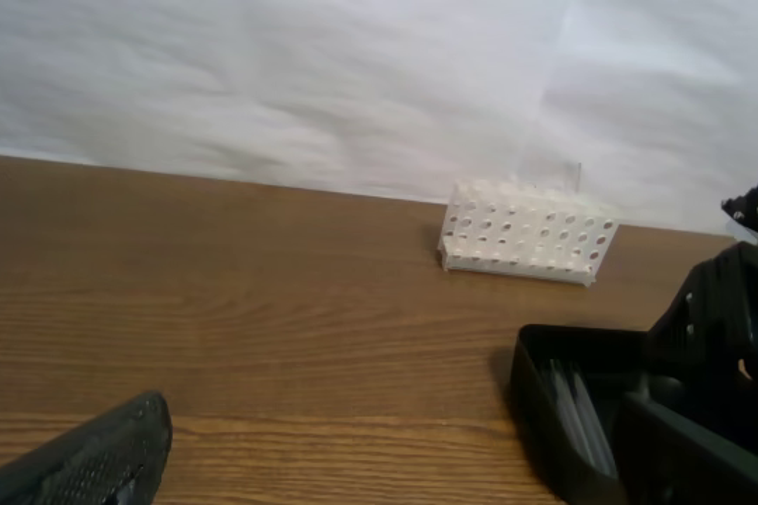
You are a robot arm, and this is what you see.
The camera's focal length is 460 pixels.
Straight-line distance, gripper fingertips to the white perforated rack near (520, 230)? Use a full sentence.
The white perforated rack near (520, 230) is located 42.3 centimeters from the end effector's fingertips.
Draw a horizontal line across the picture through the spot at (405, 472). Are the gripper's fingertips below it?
No.
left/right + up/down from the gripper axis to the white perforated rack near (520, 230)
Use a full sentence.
To line the gripper up with the white perforated rack near (520, 230) in its own frame, it should move 11.8 centimeters to the right and 12.3 centimeters down.
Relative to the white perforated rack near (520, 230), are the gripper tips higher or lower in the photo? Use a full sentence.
In the photo, the gripper tips appear lower than the white perforated rack near (520, 230).
